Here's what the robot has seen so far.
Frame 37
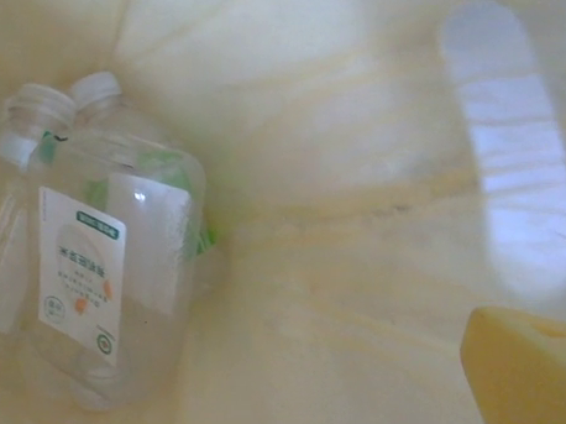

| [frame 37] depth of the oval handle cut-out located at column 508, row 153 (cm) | 14.4 |
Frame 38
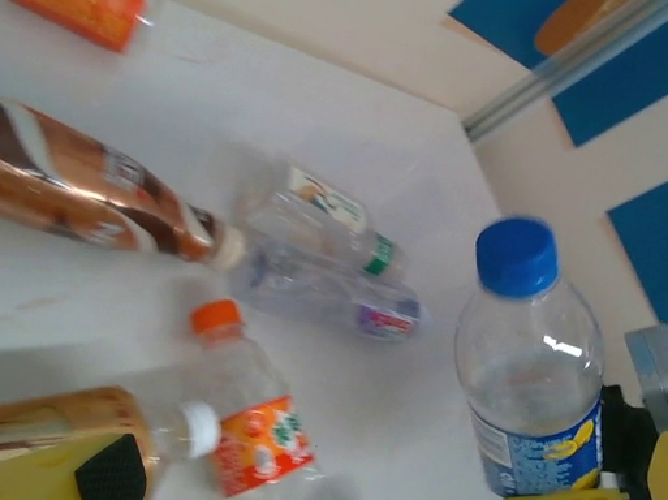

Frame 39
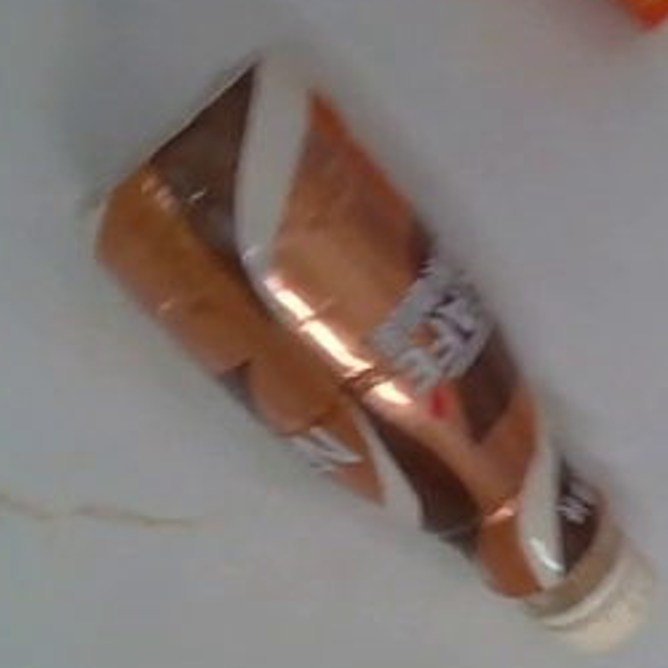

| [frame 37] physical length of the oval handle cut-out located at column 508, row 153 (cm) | 8.5 |
